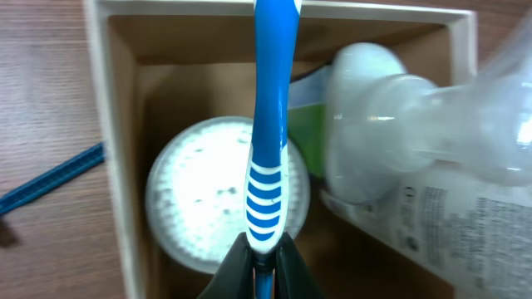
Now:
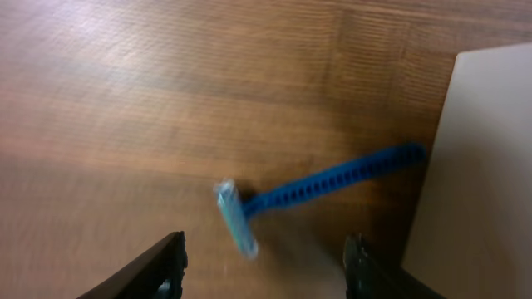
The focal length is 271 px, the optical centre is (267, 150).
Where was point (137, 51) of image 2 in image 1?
out of view
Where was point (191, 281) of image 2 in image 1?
out of view
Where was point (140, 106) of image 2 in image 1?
out of view
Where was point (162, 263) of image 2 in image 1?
on the gripper
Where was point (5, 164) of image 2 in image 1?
out of view
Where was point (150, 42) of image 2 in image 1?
out of view
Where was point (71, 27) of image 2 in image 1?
out of view
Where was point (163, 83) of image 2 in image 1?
out of view
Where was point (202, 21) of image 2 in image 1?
out of view
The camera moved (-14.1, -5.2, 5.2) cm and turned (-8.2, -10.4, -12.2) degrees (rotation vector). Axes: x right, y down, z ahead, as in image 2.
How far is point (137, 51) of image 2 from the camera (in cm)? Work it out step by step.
In image 1: out of view, so can't triangulate
Depth by eye ≈ 13.3 cm
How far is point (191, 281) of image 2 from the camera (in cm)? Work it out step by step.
In image 1: out of view, so can't triangulate
Depth by eye ≈ 16.6 cm
